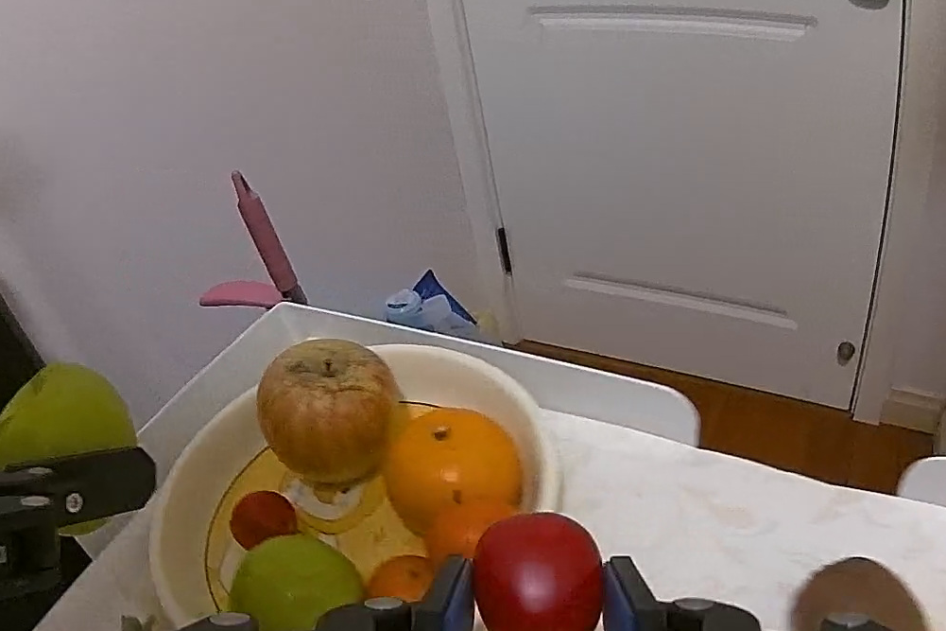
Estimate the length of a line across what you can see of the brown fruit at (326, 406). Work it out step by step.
Physical size: about 7.1 cm
Edges: (299, 476), (352, 342)
Apparent size = sqrt((352 - 299)^2 + (476 - 342)^2) = 144 px
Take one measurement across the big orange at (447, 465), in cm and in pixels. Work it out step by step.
Physical size: about 5.9 cm
Edges: (385, 485), (513, 445)
Apparent size = sqrt((513 - 385)^2 + (485 - 445)^2) = 134 px
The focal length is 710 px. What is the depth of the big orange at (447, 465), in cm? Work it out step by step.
Depth = focal length * physical size / apparent size = 710 * 5.9 / 134 = 31.3 cm
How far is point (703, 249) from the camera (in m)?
1.273
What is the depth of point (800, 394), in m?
1.389
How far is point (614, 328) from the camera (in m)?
1.511
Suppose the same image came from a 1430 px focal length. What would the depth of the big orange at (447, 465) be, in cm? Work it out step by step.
Depth = focal length * physical size / apparent size = 1430 * 5.9 / 134 = 63.0 cm
